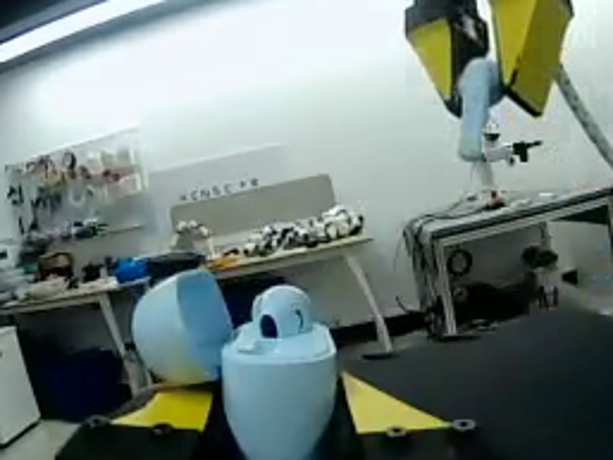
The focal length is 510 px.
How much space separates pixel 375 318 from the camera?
2.84 metres

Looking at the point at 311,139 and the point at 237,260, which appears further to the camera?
the point at 311,139

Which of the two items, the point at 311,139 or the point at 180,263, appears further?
the point at 311,139

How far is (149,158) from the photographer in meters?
3.28

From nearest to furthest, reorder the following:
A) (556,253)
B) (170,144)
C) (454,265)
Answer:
(454,265) < (556,253) < (170,144)

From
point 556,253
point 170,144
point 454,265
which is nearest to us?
point 454,265

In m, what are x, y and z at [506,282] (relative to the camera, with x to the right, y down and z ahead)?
(1.231, 0.337, 2.925)

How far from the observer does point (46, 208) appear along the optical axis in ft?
11.06

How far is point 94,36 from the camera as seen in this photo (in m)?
3.32

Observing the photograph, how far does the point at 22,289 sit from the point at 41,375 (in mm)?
631

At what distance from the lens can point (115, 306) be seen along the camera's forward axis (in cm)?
297.8

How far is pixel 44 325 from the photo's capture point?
319.6 centimetres

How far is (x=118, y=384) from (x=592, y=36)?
12.615ft

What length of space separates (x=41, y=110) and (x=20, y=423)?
2.28m

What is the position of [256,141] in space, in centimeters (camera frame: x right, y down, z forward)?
(-32.1, -56.6, 319.4)

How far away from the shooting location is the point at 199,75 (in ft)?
10.61

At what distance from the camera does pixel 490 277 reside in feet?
9.62

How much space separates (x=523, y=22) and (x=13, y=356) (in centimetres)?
305.9

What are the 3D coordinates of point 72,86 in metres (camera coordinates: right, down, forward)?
(-1.734, -1.042, 3.345)

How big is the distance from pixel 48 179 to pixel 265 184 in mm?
1648

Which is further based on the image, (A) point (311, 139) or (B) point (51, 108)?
(B) point (51, 108)

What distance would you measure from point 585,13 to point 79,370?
4039mm

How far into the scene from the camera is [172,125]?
3.26 metres
